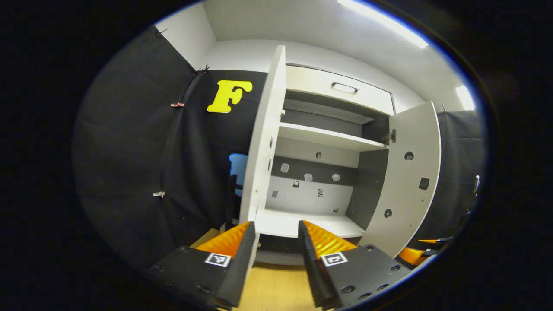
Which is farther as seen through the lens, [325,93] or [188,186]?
[188,186]

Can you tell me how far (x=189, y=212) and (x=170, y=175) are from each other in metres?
0.231

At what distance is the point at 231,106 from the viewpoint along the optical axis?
56.3cm

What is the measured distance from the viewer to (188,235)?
53.7 cm

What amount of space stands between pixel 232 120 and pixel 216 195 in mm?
379

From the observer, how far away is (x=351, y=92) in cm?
23.0

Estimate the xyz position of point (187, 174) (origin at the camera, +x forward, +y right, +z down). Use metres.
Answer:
(0.551, -0.418, 0.093)

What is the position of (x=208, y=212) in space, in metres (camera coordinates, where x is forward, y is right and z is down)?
(0.546, -0.317, 0.293)

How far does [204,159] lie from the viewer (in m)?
0.554

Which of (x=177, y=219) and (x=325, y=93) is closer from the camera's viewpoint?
(x=325, y=93)

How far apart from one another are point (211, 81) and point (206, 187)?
0.613 metres

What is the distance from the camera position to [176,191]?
0.546 metres

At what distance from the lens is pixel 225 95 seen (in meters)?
0.562

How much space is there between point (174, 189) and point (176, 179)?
6.3 cm

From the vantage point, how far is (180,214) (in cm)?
54.1

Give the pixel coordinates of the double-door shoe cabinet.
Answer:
[320,173]

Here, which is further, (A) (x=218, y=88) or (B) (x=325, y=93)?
(A) (x=218, y=88)

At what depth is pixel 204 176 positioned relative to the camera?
21.78 inches
